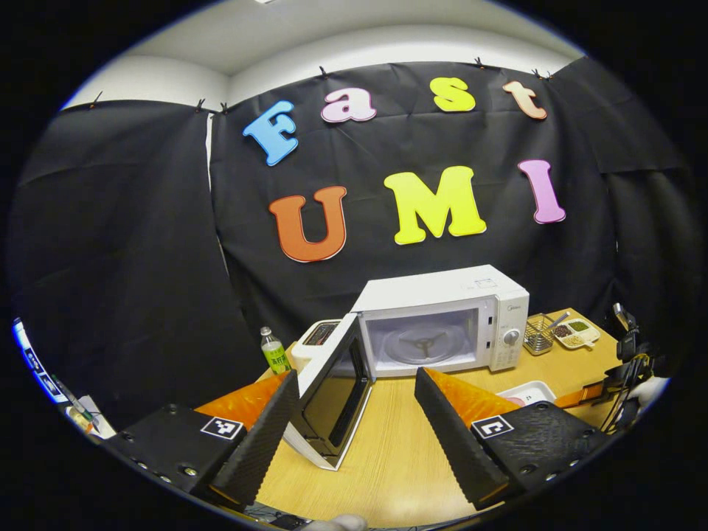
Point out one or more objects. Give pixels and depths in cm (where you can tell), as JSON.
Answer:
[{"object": "green bottle", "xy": [274, 352], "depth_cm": 55.9}, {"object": "plate", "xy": [526, 391], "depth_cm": 33.6}, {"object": "wooden table", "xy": [402, 457]}, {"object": "white microwave", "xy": [442, 321], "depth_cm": 64.8}, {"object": "small white appliance", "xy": [315, 341], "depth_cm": 54.1}]

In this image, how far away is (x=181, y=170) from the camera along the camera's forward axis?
672 mm

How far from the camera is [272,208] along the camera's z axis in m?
0.834

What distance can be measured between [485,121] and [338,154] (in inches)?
24.70

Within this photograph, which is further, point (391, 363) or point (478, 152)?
point (478, 152)

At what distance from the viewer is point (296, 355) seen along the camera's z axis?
0.498 meters

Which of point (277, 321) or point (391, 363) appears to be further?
point (277, 321)

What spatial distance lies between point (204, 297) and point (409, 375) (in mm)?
764

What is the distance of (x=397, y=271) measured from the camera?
2.706 feet

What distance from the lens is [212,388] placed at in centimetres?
70.8

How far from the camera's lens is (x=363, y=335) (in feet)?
1.659

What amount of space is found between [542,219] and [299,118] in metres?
1.065

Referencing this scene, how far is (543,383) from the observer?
0.320 m

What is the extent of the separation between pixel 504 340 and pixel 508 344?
0.023m

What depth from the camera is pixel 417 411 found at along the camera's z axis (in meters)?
0.398

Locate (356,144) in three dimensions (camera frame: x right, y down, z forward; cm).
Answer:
(0.5, -51.4, 78.0)

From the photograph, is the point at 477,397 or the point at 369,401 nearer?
the point at 477,397

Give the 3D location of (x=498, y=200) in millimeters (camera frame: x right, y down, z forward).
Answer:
(532, -275, 724)
